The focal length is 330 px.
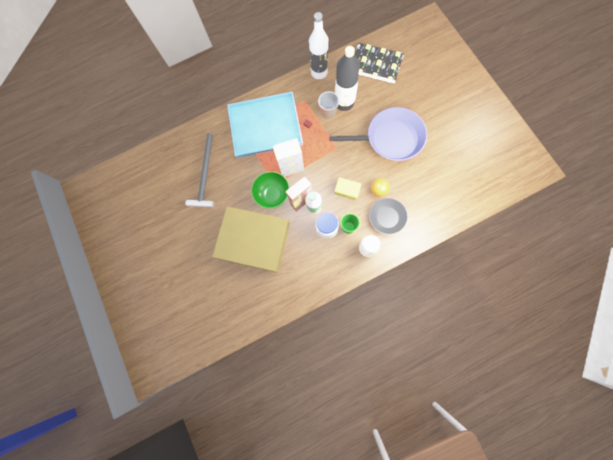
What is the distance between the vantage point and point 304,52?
97.09 inches

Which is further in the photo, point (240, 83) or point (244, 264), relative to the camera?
point (240, 83)

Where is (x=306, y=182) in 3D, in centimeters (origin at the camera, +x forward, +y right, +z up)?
(121.0, -0.1, 17.6)

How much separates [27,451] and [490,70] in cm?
389.0

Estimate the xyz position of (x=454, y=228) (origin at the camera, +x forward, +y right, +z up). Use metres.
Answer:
(1.319, 0.594, 0.008)

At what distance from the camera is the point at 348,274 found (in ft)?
4.269

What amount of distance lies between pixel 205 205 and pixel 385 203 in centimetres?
73.9

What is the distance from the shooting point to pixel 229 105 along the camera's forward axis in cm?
146.2

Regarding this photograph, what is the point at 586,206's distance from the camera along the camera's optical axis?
6.926 feet

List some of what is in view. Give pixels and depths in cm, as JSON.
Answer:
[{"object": "tray", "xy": [263, 124], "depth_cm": 145.5}, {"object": "box", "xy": [251, 239], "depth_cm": 128.5}, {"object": "cup", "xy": [328, 103], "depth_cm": 144.2}]

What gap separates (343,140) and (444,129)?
1.453 ft

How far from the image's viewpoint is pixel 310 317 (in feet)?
6.729

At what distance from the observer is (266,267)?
4.127ft

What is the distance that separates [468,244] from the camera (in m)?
2.097

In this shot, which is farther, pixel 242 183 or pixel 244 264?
pixel 242 183

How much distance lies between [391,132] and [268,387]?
5.222 feet

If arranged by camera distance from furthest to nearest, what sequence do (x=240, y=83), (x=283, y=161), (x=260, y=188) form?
(x=240, y=83), (x=260, y=188), (x=283, y=161)

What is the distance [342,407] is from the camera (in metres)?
1.932
